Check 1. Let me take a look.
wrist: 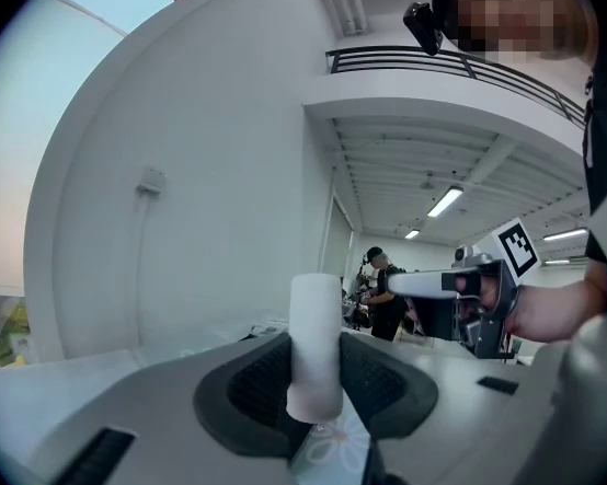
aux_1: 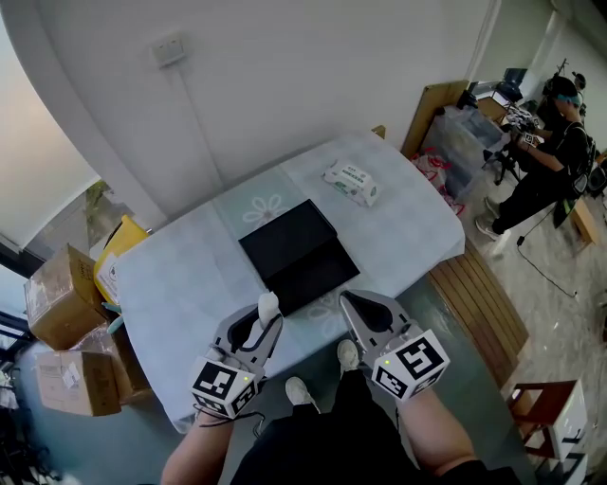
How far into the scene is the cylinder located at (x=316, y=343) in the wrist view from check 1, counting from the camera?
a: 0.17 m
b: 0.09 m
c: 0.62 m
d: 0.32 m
b
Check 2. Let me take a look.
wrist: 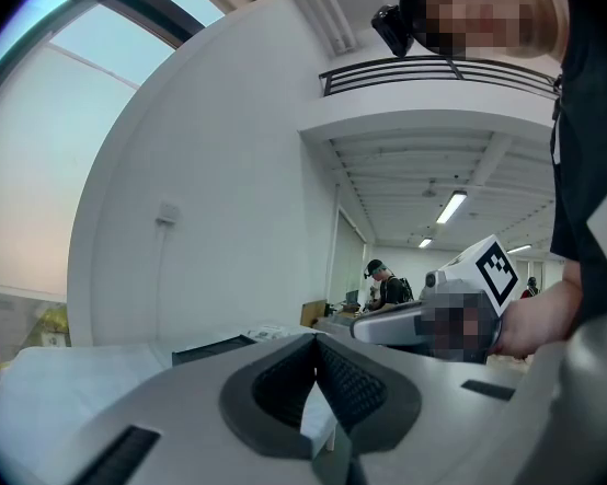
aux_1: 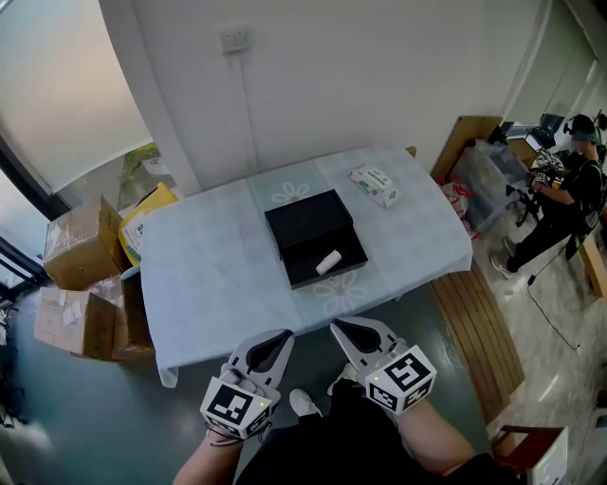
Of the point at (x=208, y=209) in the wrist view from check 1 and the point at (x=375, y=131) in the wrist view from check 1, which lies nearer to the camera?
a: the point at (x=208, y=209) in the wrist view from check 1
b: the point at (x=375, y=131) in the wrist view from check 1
a
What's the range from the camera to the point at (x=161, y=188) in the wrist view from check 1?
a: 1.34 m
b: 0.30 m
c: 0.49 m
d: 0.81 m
c
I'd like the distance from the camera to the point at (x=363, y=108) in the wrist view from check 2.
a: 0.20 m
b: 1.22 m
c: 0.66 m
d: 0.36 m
b
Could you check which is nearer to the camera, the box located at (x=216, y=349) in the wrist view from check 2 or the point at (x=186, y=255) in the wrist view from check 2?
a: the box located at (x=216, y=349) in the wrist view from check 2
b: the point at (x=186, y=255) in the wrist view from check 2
a
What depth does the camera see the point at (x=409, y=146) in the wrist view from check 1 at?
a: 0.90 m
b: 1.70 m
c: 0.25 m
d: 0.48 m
b
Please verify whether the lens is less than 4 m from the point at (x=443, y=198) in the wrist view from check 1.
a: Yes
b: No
a
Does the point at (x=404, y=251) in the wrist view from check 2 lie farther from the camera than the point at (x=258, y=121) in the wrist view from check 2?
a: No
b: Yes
b
